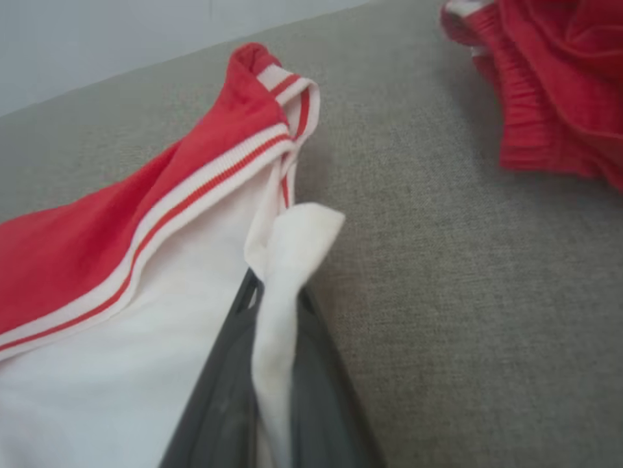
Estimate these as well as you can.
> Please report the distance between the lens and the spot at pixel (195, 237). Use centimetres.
11.9 cm.
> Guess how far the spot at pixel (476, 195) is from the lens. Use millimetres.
133 mm.
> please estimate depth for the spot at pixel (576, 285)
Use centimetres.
10.8 cm.
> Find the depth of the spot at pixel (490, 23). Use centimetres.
12.8 cm.
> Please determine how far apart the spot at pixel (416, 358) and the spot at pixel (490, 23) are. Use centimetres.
12.6 cm.
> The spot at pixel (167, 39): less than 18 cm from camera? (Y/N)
N.
